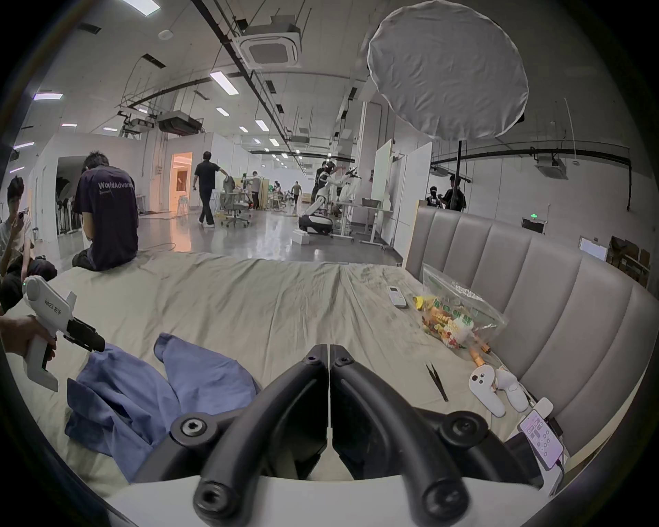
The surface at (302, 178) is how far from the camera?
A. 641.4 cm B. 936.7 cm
A
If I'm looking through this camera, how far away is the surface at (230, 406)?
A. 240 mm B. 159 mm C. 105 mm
A
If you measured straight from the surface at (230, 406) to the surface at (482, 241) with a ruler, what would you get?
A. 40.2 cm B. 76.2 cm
B
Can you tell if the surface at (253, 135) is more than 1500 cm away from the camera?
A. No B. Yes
A
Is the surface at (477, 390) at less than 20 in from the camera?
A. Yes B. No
A
